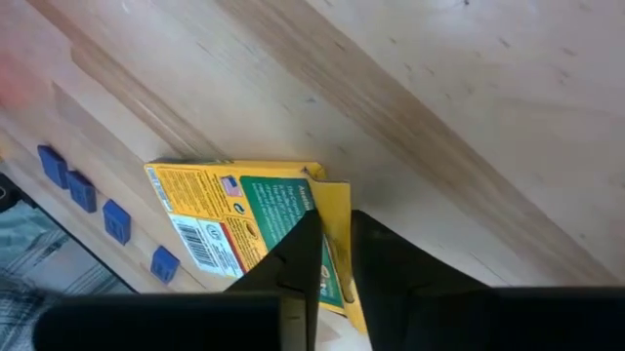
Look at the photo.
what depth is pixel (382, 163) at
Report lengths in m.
0.094 meters.
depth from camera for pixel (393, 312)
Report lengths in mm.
73 millimeters.
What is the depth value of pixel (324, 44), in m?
0.083 meters.
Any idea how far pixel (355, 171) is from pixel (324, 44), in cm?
3.9 centimeters.
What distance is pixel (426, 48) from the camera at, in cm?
7.1 centimeters.
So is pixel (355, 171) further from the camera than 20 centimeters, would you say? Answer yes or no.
No.
